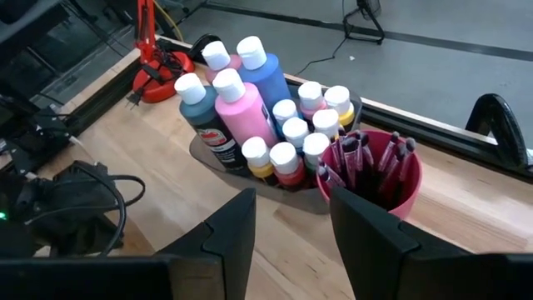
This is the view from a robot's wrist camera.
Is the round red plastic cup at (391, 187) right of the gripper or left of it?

Right

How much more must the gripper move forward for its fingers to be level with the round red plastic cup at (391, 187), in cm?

11.3cm

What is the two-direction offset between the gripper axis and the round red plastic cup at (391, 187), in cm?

Right: 9.4cm, down: 5.8cm

